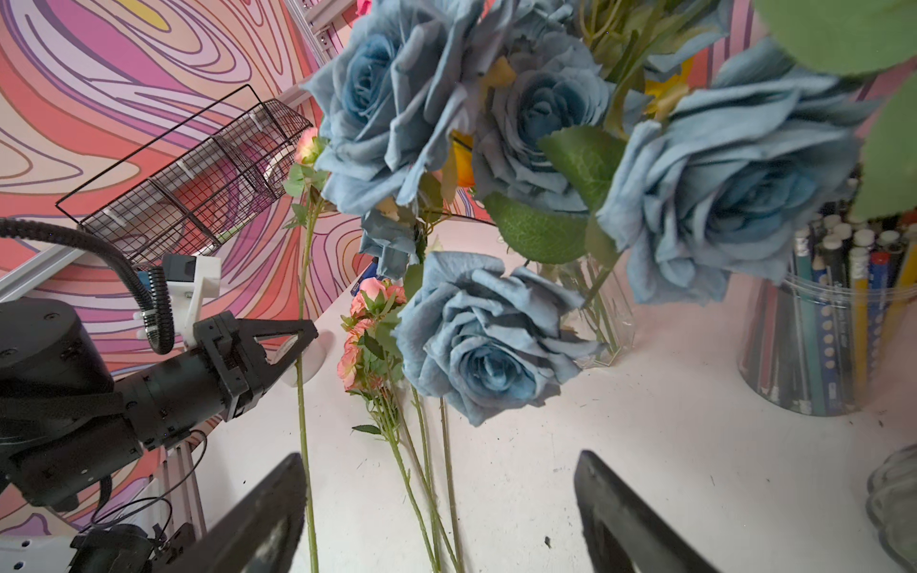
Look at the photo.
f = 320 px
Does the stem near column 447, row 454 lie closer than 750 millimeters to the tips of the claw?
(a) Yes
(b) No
a
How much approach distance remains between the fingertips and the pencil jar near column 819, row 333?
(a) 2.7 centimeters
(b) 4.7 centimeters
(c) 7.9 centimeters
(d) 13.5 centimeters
d
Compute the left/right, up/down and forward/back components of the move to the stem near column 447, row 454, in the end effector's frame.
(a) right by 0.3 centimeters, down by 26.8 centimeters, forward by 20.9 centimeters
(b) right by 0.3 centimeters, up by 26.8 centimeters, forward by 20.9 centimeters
a
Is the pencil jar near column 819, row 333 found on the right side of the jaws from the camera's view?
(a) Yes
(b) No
a
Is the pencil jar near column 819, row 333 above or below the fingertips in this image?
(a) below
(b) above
b
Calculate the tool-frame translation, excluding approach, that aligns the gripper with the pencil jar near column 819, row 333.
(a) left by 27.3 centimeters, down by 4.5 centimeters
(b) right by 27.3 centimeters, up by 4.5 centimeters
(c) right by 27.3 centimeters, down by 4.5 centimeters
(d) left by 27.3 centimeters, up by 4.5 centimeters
c
